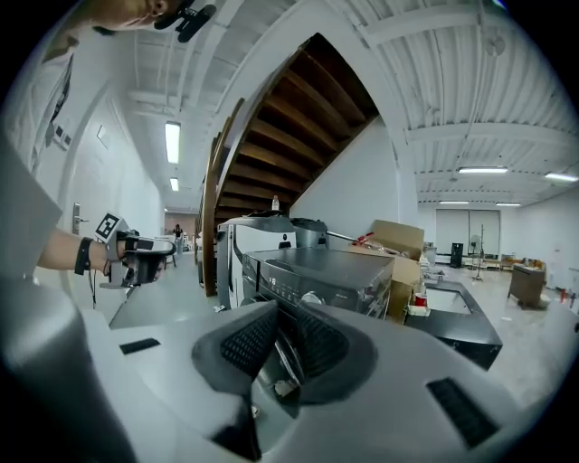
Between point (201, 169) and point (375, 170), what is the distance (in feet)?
11.687

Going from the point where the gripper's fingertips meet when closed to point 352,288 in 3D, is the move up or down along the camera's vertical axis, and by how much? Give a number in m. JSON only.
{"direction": "down", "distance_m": 0.068}

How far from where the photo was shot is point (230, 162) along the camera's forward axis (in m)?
1.285

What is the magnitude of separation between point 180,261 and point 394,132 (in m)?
5.427

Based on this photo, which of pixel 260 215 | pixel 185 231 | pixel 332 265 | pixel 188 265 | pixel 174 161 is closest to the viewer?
pixel 332 265

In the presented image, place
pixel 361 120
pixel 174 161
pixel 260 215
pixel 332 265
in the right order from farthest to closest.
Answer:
pixel 174 161
pixel 361 120
pixel 260 215
pixel 332 265

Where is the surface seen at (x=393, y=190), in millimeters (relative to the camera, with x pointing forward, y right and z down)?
(1332, 1204, -509)

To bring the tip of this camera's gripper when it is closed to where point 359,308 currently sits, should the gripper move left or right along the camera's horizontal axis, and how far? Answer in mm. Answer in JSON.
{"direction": "right", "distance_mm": 163}

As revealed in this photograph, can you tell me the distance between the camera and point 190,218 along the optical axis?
4.244 meters

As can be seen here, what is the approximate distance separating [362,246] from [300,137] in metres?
1.378

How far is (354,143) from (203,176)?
3.575 meters

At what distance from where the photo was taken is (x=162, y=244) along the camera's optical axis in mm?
230

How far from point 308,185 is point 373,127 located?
1.246 meters

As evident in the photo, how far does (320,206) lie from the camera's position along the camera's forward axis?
1982 millimetres

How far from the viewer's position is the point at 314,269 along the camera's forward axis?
431 mm

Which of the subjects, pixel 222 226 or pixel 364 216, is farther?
pixel 364 216

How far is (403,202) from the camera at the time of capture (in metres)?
1.378

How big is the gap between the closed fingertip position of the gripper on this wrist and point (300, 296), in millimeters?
280

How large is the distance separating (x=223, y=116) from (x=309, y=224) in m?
1.719

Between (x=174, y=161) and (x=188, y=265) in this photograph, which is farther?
(x=188, y=265)

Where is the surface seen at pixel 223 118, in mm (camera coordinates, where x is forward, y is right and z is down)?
(1310, -822, -1440)

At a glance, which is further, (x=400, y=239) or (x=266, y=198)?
(x=266, y=198)

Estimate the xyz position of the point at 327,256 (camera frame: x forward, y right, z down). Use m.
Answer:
(0.667, 0.187, 0.113)

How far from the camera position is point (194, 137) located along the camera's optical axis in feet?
5.666

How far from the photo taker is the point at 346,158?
1.650 metres

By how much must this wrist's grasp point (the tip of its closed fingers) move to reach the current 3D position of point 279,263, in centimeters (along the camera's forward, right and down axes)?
(39.5, -3.3, 5.8)

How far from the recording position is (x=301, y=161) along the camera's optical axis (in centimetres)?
172.5
